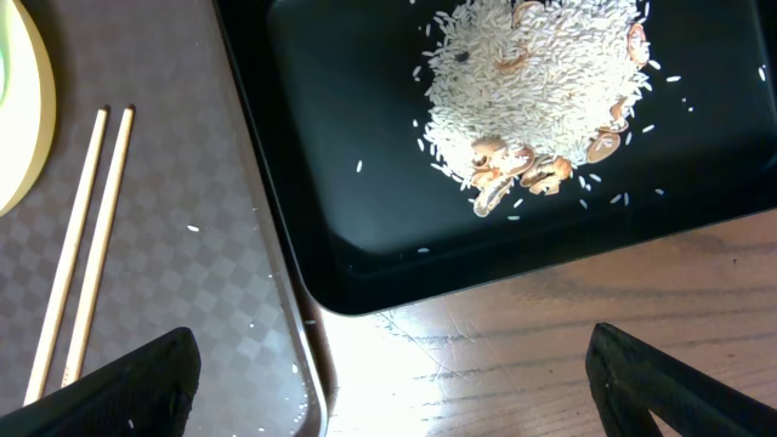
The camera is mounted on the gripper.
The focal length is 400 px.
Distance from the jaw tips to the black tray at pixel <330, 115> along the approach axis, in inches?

6 inches.

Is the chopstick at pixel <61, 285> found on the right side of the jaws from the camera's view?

No.

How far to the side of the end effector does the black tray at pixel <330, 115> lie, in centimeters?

Something like 3 centimeters left.

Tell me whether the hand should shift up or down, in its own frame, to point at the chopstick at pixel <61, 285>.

Move the gripper down.

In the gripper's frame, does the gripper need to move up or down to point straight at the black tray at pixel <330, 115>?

Shift up.

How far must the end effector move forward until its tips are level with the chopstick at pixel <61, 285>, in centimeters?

It's 13 centimeters.

